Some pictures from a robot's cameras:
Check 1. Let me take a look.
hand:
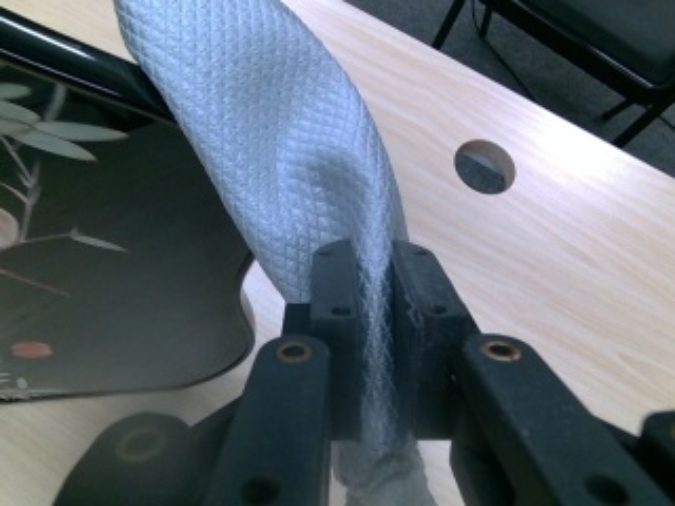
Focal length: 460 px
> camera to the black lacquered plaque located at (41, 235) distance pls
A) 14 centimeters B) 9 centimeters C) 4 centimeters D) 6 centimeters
A
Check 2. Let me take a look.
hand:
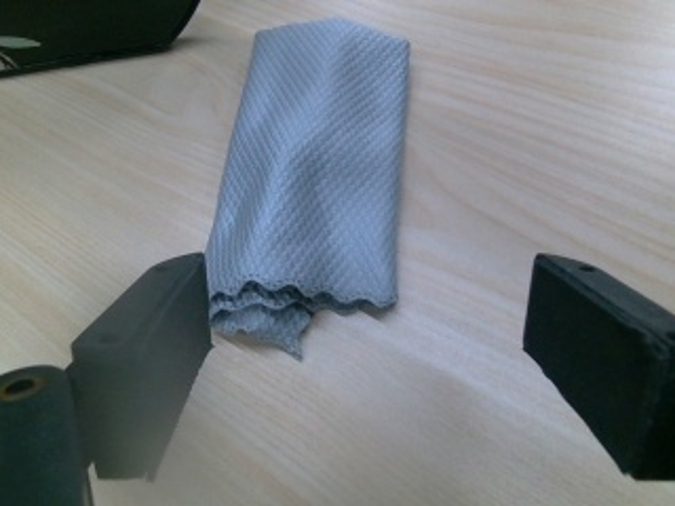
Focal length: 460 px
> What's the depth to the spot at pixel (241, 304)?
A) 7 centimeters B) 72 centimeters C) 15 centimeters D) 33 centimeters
C
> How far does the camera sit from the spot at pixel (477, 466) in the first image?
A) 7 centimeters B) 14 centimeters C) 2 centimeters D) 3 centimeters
A
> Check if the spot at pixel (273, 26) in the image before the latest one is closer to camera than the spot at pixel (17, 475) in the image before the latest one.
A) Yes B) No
A
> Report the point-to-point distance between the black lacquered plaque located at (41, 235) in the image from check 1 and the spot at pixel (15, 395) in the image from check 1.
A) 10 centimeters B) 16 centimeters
B
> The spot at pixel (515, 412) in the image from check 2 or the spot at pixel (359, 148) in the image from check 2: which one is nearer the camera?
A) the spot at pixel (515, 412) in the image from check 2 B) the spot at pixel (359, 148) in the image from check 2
A
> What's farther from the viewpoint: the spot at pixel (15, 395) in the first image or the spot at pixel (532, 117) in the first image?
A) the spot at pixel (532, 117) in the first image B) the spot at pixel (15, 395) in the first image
A
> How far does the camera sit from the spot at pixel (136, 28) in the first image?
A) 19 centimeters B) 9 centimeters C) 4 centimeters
B
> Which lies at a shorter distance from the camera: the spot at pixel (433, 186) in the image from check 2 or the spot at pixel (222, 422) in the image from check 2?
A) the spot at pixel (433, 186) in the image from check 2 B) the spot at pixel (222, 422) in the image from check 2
B
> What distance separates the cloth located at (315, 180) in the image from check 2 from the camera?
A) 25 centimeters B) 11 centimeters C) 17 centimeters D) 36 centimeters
C
